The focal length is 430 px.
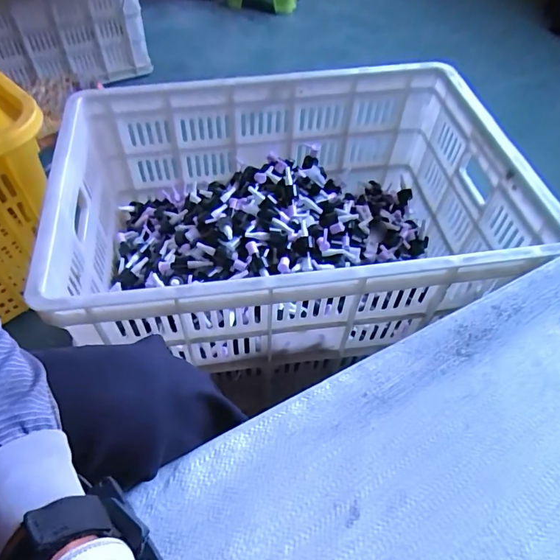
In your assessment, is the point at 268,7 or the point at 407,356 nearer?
the point at 407,356

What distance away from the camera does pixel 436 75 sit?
826 mm

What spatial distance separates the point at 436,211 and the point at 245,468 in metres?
0.69

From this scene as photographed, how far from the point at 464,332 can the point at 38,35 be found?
1.59 meters

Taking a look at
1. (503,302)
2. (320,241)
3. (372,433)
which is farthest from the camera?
(320,241)

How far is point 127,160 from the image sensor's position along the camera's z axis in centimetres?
86.4

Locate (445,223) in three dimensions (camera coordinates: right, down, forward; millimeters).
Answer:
(310, -101, 855)

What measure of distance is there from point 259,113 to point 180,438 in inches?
26.42

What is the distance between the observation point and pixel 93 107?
770 millimetres

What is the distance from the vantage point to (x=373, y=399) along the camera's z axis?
397 mm

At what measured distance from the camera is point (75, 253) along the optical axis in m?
0.62

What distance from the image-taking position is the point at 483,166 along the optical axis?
0.73 m

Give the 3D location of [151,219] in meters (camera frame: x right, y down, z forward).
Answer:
(-0.263, -0.117, 0.882)

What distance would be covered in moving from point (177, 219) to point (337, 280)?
0.44 metres

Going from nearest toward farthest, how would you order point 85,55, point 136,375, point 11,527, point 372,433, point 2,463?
point 11,527
point 2,463
point 136,375
point 372,433
point 85,55

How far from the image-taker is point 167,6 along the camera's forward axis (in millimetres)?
1955

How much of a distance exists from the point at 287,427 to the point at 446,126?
69.6 centimetres

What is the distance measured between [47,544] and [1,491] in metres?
0.04

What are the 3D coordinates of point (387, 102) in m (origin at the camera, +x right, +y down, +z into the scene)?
(0.202, -0.334, 0.883)

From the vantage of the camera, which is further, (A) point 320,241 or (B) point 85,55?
(B) point 85,55

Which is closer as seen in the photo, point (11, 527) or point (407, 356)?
point (11, 527)

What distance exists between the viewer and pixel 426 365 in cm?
42.3

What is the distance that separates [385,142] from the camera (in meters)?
0.95
